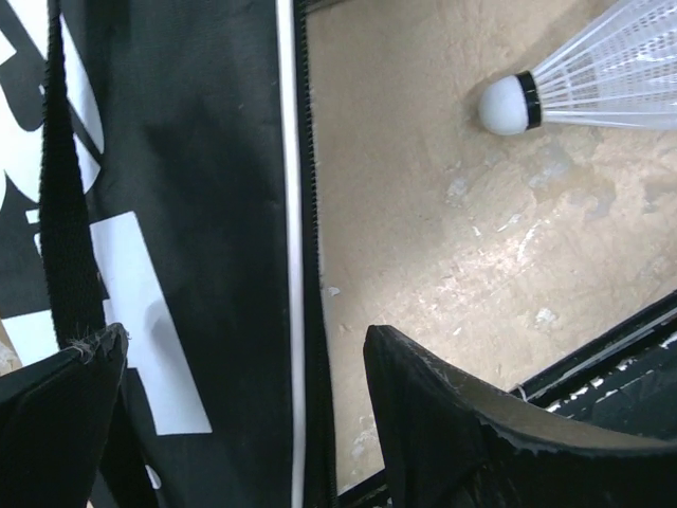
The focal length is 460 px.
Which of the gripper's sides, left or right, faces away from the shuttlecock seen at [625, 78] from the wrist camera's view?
left
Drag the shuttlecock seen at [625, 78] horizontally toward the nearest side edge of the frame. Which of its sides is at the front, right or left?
right
